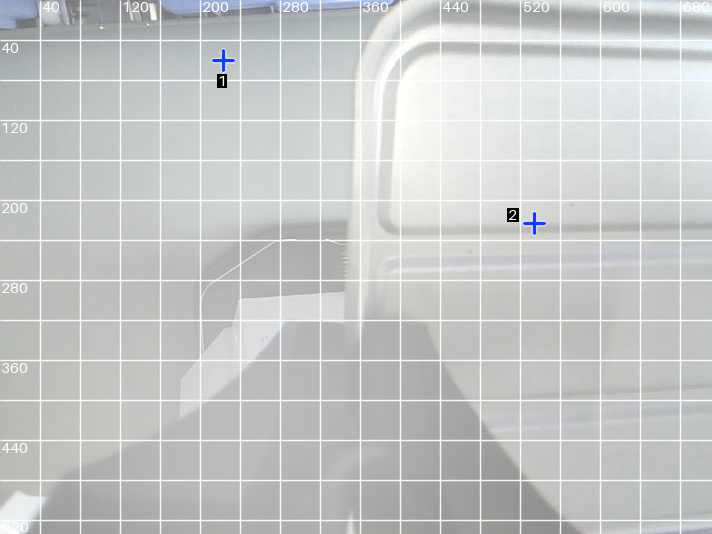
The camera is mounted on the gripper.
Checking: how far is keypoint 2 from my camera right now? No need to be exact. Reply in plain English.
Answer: In camera coordinates, keypoint 2 has a depth of 122 millimeters.
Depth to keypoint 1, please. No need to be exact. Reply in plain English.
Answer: Relative to the camera, keypoint 1 sits at a depth of 967 millimeters.
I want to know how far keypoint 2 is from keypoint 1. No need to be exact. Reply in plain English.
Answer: The distance from keypoint 2 to keypoint 1 is 936 millimeters.
